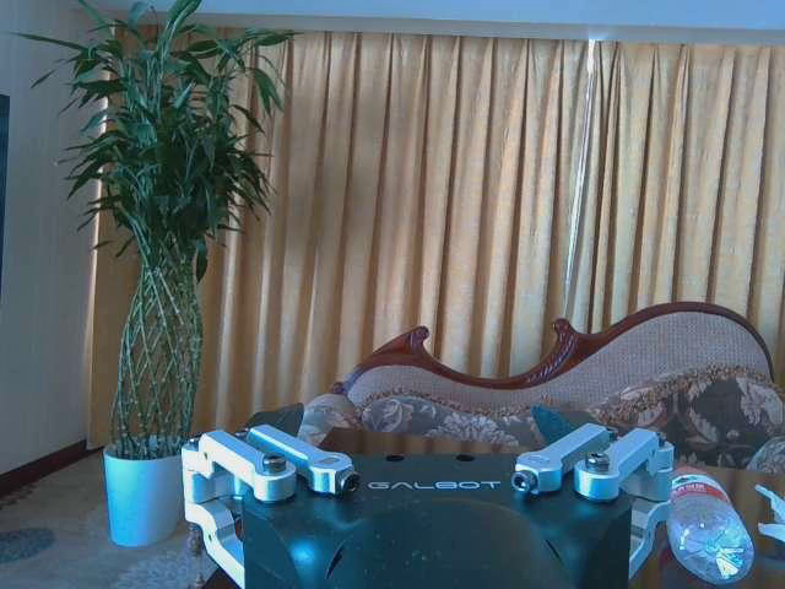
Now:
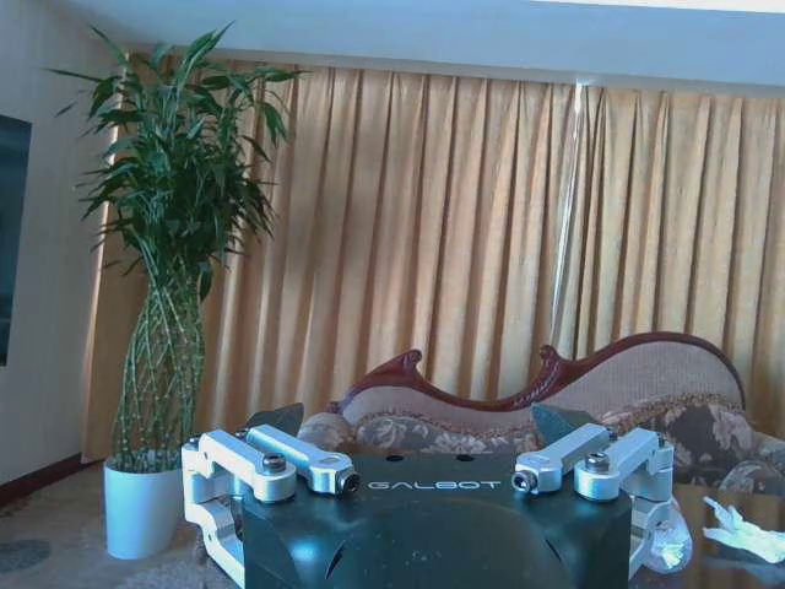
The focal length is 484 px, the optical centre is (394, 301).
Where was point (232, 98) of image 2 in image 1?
[220, 65]
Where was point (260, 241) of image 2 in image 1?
[258, 217]
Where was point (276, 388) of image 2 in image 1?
[280, 369]
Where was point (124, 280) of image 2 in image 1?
[119, 260]
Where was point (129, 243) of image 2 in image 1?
[120, 222]
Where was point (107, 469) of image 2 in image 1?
[107, 456]
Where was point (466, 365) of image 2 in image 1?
[476, 341]
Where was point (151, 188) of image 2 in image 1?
[138, 162]
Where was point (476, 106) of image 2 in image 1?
[482, 67]
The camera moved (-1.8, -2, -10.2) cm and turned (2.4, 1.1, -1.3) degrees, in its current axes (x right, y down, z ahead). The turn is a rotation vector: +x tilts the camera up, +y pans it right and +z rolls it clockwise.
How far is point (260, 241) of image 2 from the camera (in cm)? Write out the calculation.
In image 1: (258, 217)
Lens distortion: small
Corrected for the turn = (258, 217) rotated by (-2.4, -1.1, 1.3) degrees = (251, 234)
Shift in x = 251 - 260 = -9 px, too small to triangulate
Depth ≈ 253.9 cm
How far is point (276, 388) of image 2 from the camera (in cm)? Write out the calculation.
In image 1: (280, 369)
Lens distortion: small
Corrected for the turn = (280, 369) rotated by (-2.4, -1.1, 1.3) degrees = (268, 387)
Shift in x = 268 - 276 = -8 px, too small to triangulate
Depth ≈ 264.8 cm
